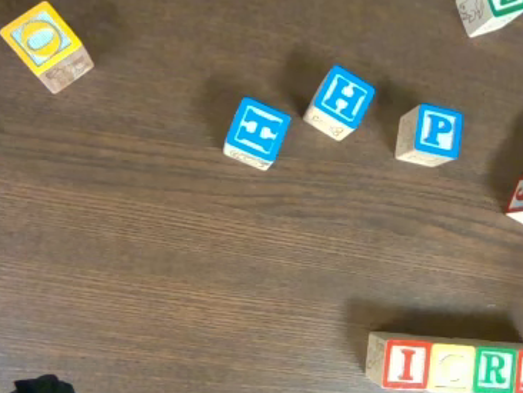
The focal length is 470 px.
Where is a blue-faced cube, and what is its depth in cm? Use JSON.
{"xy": [259, 129], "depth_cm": 26.9}
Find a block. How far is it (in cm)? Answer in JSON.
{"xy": [42, 40], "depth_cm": 24.6}
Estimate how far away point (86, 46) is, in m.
0.279
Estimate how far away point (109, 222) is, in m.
0.278
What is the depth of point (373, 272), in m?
0.312
